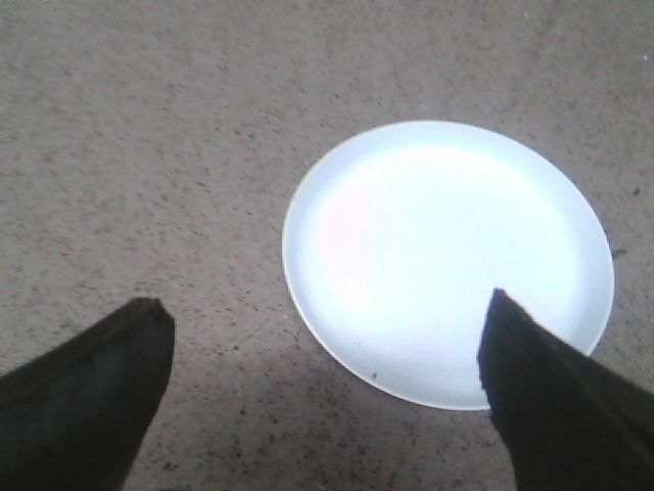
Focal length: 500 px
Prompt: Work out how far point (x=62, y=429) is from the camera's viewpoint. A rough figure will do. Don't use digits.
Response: Seventy-two millimetres

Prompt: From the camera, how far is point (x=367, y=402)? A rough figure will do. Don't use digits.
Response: Two hundred fifty-six millimetres

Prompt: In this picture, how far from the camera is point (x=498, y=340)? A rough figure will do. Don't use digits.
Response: One hundred one millimetres

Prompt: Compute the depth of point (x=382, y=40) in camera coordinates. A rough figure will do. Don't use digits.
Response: Four hundred four millimetres

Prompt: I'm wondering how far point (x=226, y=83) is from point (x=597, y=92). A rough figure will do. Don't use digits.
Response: Two hundred seventy-six millimetres

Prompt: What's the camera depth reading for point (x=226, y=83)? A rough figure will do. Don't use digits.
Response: Three hundred seventy-three millimetres

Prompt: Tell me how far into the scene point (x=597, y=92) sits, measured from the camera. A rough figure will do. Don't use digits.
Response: Three hundred seventy-six millimetres

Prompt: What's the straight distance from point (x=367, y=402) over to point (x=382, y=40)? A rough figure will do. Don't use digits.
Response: Two hundred eighty-one millimetres

